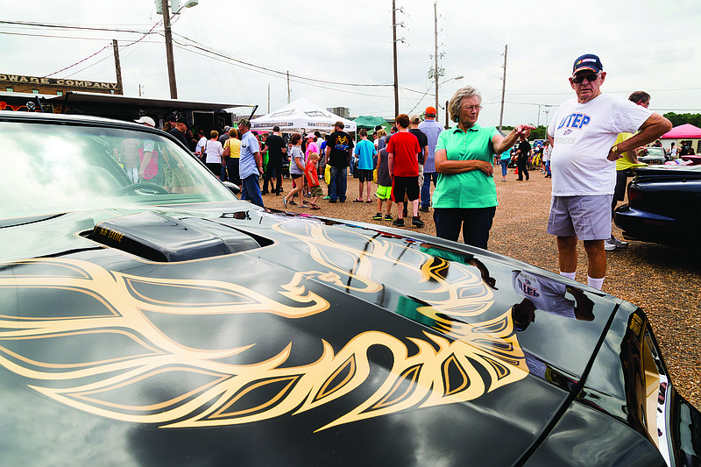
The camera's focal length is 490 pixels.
Q: Depth ordering question: the elderly woman in front of the hood scoop relative to the camera? Write 1 for yes and 0 for no.
A: 0
Q: What's the range from the camera to the elderly man at 591,164? Tell me briefly.
A: About 10.4 feet from the camera.
Q: Find the distance between the spot at pixel 10,355 and the camera. Tell me briefly.
A: About 4.4 feet.
Q: At what distance from the camera does the spot at pixel 642,136 appear? Tell me briefly.
A: Somewhere near 10.3 feet.
Q: How far does the spot at pixel 472,207 lie from the point of view of this shot? Answer in a sentence.
A: That's 11.2 feet.
Q: From the camera, how far is the spot at pixel 273,390? Answer in a sentence.
A: The spot at pixel 273,390 sits about 4.3 feet away.
Q: From the elderly man at 591,164, how far is the elderly woman at 468,172? Tell me briefly.
A: Close to 2.6 feet.
